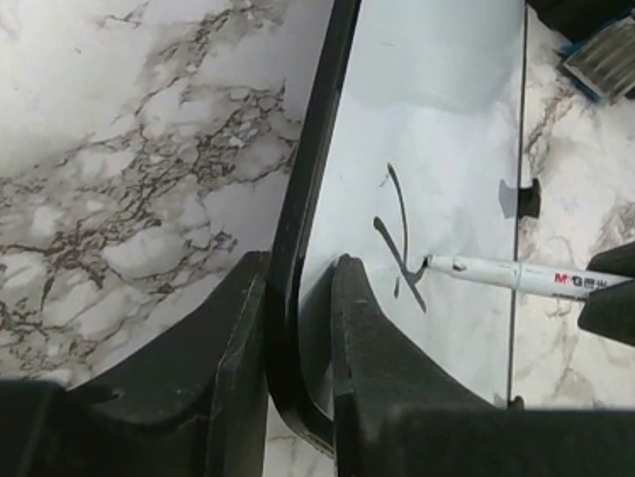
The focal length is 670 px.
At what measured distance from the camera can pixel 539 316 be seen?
0.47 m

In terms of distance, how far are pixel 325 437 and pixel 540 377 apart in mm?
355

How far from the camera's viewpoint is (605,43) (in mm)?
535

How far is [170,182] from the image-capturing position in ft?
1.11

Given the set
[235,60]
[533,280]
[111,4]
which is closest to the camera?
[533,280]

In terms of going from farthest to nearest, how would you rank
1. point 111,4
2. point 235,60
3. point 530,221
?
point 530,221, point 235,60, point 111,4

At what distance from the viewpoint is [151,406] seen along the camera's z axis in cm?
7.0

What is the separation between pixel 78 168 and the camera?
12.34 inches

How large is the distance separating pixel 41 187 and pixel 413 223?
0.18 meters

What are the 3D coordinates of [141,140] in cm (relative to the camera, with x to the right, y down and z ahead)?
(-8.9, -5.0, 33.5)

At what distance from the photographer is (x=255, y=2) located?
1.317 ft

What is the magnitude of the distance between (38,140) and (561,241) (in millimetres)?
376

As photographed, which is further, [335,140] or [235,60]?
[235,60]

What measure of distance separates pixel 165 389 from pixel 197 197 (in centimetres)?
27.3

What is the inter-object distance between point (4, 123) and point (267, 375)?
0.759 ft

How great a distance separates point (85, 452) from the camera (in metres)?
0.04

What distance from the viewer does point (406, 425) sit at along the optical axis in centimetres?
3.5

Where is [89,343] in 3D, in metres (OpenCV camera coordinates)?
(-0.100, 0.046, 0.296)

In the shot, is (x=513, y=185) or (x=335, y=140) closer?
(x=335, y=140)

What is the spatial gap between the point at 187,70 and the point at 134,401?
1.030 ft

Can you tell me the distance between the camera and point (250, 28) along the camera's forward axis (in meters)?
0.39

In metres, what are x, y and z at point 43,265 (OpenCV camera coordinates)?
(-0.120, 0.012, 0.294)

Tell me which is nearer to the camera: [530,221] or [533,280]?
[533,280]
